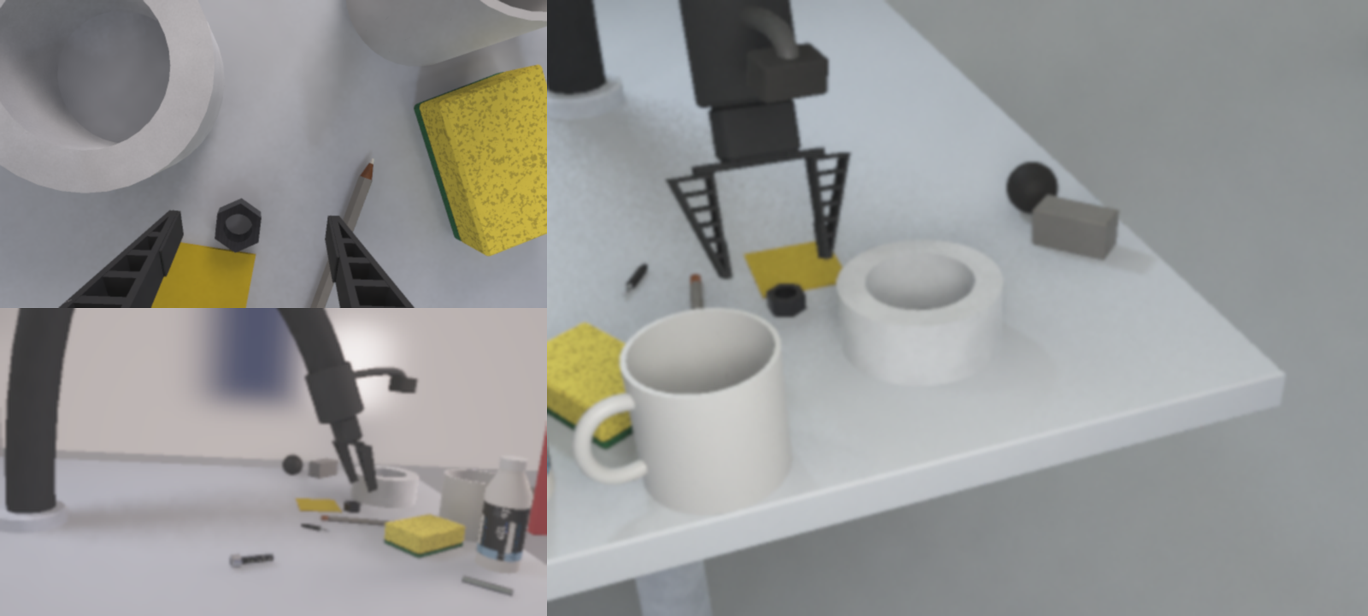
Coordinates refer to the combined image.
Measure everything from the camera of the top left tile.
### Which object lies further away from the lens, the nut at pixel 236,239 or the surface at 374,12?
the nut at pixel 236,239

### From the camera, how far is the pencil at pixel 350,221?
roughly 19.0 cm

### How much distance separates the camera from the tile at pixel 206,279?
roughly 19.4 cm

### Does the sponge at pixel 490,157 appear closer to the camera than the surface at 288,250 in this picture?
yes

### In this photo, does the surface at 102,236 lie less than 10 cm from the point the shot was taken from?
no

